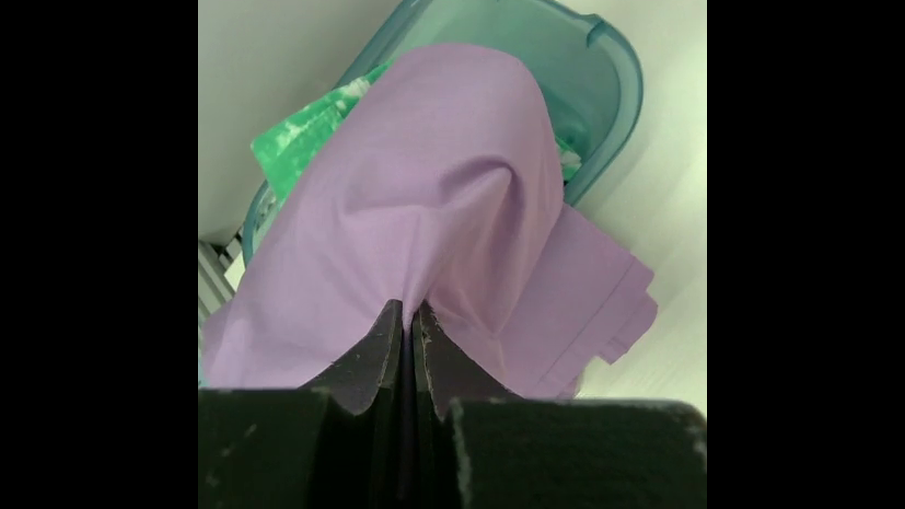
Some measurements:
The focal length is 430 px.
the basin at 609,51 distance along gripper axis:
23.7 centimeters
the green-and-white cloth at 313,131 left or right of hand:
Left
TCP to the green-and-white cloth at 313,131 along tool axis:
24.3 centimeters
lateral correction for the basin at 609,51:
14.6 centimeters to the right
